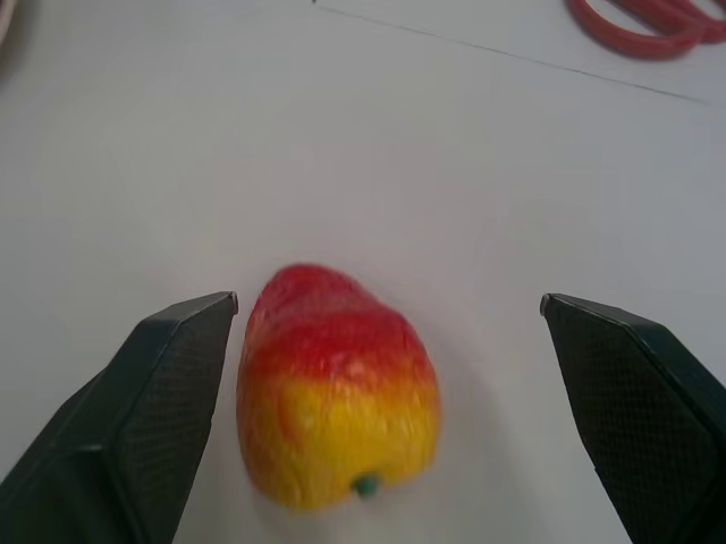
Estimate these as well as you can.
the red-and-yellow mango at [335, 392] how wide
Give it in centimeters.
Looks like 4.7 cm.
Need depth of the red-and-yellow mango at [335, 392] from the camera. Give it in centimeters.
About 9.1 cm.
